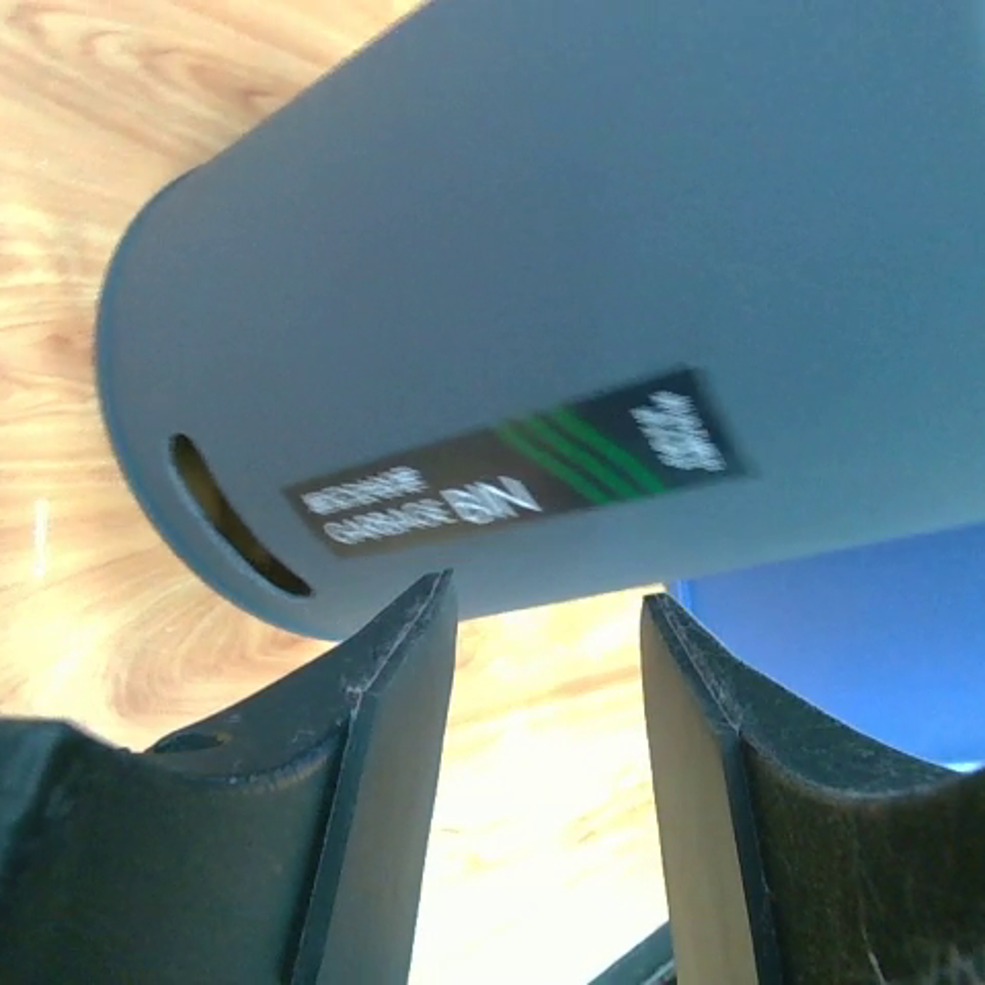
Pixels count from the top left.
Q1. Camera-to-black label at (507, 477) range? Use cm. Just the number.
A1. 18.6

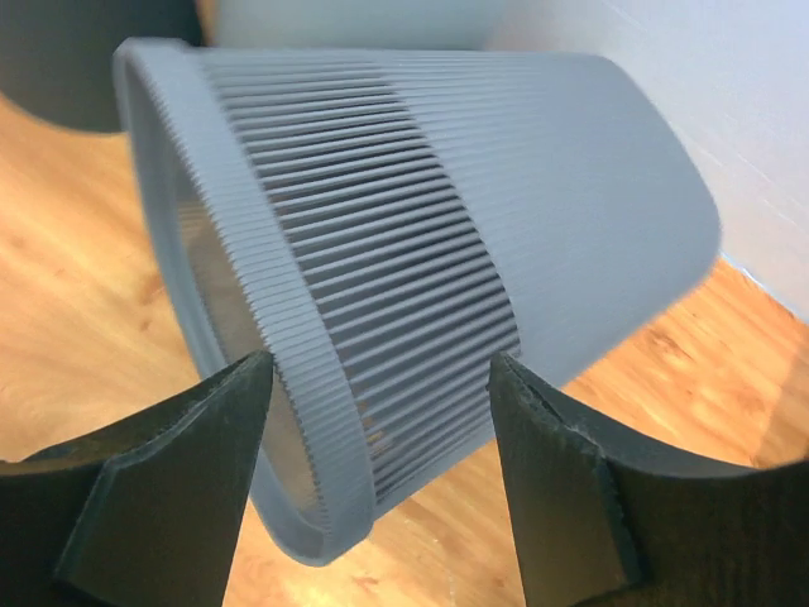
Q2. Camera-to-large grey-blue plastic bin at (480, 215) range? Use cm. Just the number.
A2. 20.1

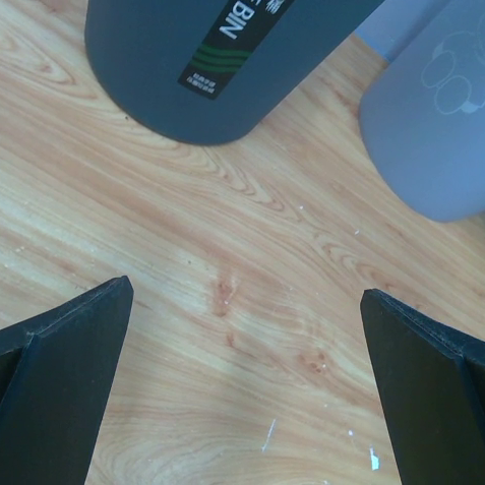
Q3. Camera-to-dark bin at (211, 58) range? Use cm. Just the number.
A3. 23.0

